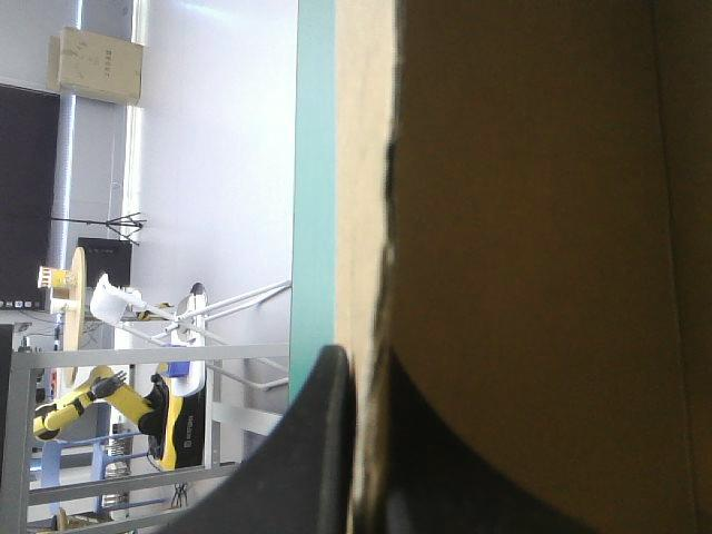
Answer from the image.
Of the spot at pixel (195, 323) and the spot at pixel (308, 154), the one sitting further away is the spot at pixel (195, 323).
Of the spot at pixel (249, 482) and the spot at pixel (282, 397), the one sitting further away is the spot at pixel (282, 397).
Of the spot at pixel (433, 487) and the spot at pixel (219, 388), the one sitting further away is the spot at pixel (219, 388).
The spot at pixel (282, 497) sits 7cm from the camera.
